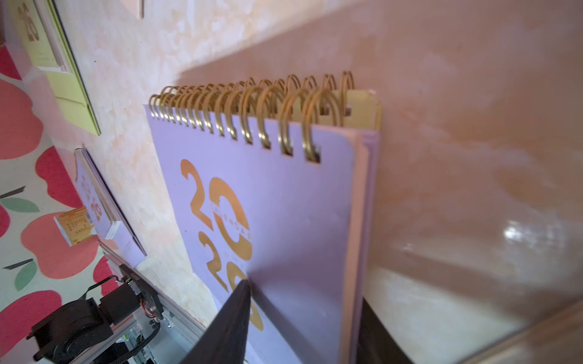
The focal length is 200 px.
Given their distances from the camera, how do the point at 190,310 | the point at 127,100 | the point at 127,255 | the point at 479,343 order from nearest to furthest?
the point at 479,343, the point at 127,100, the point at 190,310, the point at 127,255

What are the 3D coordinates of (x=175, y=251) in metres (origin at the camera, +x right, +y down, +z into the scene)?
(-0.153, 0.091, 0.268)

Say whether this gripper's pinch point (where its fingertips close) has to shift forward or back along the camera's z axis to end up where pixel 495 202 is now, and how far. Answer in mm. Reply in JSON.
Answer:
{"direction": "back", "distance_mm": 24}

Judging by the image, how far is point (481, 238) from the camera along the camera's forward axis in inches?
3.02

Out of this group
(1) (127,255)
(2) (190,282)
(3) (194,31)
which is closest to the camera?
(3) (194,31)

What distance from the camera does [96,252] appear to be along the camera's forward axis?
0.66 metres

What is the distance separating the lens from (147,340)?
0.46 metres

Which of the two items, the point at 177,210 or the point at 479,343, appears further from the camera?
the point at 177,210

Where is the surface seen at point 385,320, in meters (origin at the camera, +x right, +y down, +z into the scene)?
(0.052, 0.074, 0.113)

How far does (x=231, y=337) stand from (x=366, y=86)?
3.97 inches

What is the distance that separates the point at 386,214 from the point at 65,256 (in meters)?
0.90

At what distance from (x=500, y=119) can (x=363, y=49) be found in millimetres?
50

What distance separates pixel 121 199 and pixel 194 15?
0.33m

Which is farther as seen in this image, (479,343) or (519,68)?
(479,343)

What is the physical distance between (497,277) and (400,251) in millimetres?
33

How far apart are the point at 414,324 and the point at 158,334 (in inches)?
27.09

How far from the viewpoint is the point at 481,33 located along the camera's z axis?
60 mm

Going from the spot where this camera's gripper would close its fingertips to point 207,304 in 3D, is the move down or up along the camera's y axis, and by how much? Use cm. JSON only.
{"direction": "down", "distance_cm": 10.3}

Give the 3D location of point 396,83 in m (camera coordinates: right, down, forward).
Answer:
(0.039, -0.033, 0.076)

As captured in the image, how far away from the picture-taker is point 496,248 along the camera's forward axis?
75 millimetres

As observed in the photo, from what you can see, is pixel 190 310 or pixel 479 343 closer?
pixel 479 343

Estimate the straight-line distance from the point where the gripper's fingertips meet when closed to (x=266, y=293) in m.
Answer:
0.01

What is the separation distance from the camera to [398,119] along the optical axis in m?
0.08

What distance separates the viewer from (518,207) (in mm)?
68

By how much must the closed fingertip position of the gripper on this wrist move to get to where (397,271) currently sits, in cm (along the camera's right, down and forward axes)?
(5.1, -0.8, 0.5)

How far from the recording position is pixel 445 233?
8.3cm

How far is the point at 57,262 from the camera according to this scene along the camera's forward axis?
0.59 m
